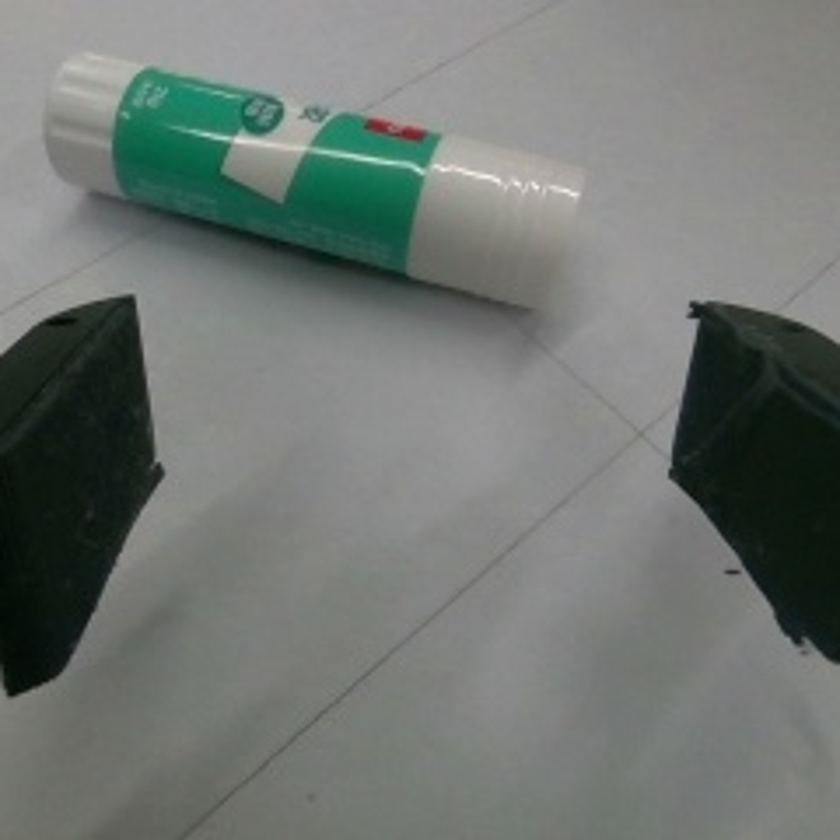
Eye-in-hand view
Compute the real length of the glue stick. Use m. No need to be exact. I make the glue stick about 0.10 meters.
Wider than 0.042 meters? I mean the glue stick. No.
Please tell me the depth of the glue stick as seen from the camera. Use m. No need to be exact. Roughly 0.13 meters.
